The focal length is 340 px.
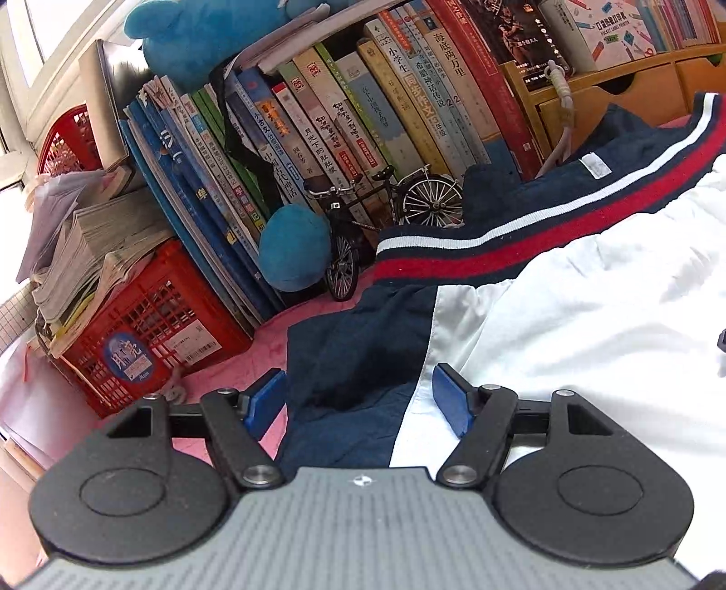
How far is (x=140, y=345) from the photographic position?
0.352 m

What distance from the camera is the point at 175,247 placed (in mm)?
297

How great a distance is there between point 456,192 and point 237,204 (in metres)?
0.209

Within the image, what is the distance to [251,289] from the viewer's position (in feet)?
1.099

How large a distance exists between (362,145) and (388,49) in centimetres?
10.5

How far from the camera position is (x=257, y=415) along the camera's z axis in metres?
0.106

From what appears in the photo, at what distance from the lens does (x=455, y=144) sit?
30.9 cm

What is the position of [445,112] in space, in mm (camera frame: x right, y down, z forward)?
(83, -179, 295)

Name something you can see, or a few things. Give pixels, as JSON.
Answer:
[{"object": "jacket", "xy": [567, 318]}]

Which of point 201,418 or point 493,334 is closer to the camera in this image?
point 201,418

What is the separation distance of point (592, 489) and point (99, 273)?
36.1cm

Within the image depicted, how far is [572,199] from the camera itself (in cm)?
16.7

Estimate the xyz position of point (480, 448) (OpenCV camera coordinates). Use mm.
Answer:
(27, 35, 67)

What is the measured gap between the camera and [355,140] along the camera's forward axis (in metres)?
0.307

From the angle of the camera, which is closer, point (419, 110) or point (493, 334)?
point (493, 334)

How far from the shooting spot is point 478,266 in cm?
16.8
